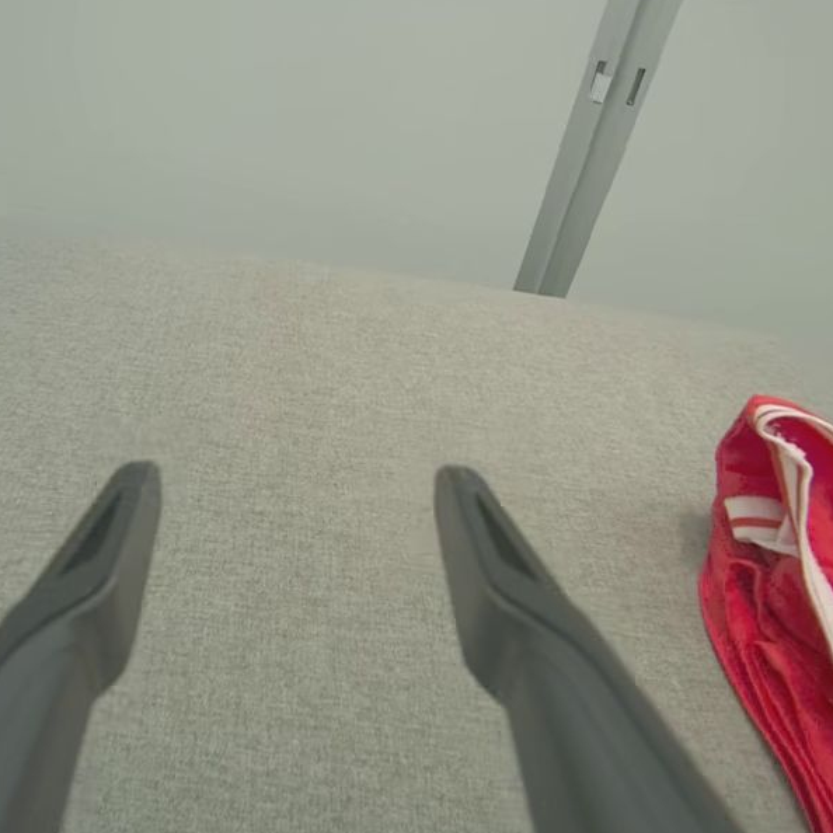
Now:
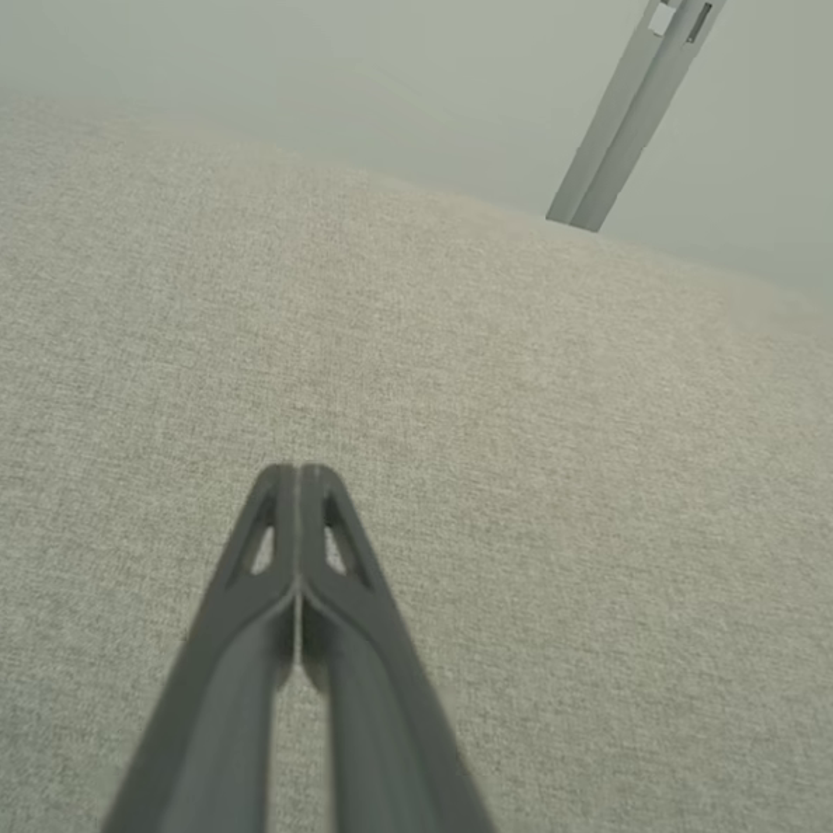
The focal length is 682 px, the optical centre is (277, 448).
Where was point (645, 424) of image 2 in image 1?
[595, 489]
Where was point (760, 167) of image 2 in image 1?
[717, 209]
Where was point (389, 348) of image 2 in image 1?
[343, 443]
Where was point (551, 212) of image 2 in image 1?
[521, 274]
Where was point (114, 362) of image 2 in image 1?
[85, 487]
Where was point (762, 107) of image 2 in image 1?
[708, 154]
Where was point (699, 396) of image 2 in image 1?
[649, 454]
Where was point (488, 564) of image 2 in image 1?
[441, 647]
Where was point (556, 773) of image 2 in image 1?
out of view
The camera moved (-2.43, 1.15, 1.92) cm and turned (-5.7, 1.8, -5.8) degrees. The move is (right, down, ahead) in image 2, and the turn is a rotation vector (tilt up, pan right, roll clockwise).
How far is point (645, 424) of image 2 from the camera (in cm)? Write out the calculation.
In image 1: (595, 489)
Lens distortion: small
Without the rotation = (595, 489) rotated by (5.7, -1.8, 5.8) degrees = (566, 451)
Parallax in x = 566 - 645 = -79 px
Pixels from centre = 566 - 277 = 289 px
Depth = (focal length * move right - pixels from centre * move ahead) / parallax = (682 * (-2.43) - 289 * 1.92) / (-79) = (-1657.26 - 554.88) / (-79) = -2212.14 / (-79) = 28.0 cm
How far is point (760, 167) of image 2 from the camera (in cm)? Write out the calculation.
In image 1: (717, 209)
Lens distortion: too large to triangulate
Estimated depth: about 72.9 cm
